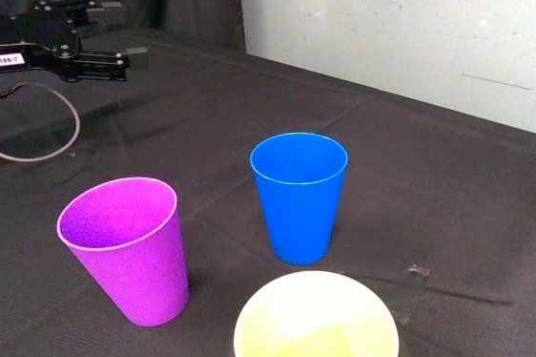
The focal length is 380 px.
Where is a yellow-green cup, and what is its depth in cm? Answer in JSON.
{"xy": [316, 339], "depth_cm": 18.0}
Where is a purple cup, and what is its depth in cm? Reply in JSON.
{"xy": [119, 226], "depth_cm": 24.1}
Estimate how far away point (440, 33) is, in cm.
68.2
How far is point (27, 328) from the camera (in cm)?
24.6
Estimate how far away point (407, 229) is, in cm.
31.2
